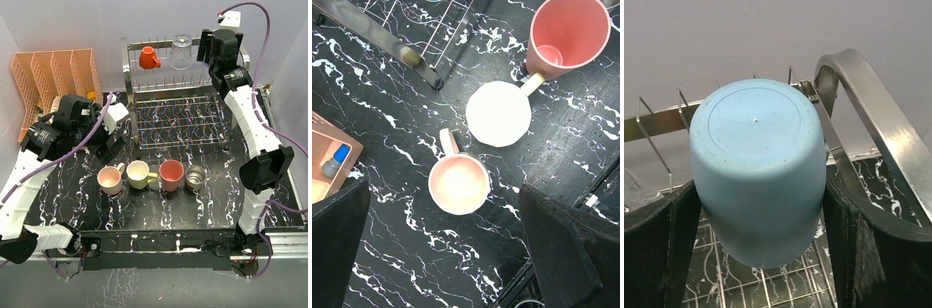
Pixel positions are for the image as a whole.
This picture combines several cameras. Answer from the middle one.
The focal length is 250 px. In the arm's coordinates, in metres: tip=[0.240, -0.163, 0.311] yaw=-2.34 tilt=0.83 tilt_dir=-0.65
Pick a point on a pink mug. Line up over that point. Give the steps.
Pink mug: pixel (459, 184)
Spot straight below the gripper: (466, 158)
Error right in the image ≈ -0.011 m
Error up in the image ≈ -0.047 m
Image right, in the arm's axes = (cos(yaw), sin(yaw)) = (cos(-2.34), sin(-2.34)) = (-0.696, -0.718)
Image up, in the arm's axes = (-sin(yaw), cos(yaw)) = (0.718, -0.696)
Move = error right × image right + error up × image up = -0.011 × (-0.696, -0.718) + (-0.047) × (0.718, -0.696) = (-0.026, 0.041) m
Target = tip + move = (0.240, -0.163) + (-0.026, 0.041) = (0.214, -0.122) m
Length of the move = √((-0.026)² + 0.041²) = 0.049 m
Lined up before moving (within 0.02 m)? 0.049 ≥ 0.02, so no
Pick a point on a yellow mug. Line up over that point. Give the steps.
Yellow mug: pixel (499, 113)
Spot straight below the gripper: (466, 158)
Error right in the image ≈ 0.047 m
Error up in the image ≈ 0.064 m
Image right, in the arm's axes = (cos(yaw), sin(yaw)) = (cos(-2.34), sin(-2.34)) = (-0.696, -0.718)
Image up, in the arm's axes = (-sin(yaw), cos(yaw)) = (0.718, -0.696)
Move = error right × image right + error up × image up = 0.047 × (-0.696, -0.718) + 0.064 × (0.718, -0.696) = (0.013, -0.078) m
Target = tip + move = (0.240, -0.163) + (0.013, -0.078) = (0.253, -0.241) m
Length of the move = √(0.013² + (-0.078)²) = 0.079 m
Lined up before moving (within 0.02 m)? 0.079 ≥ 0.02, so no
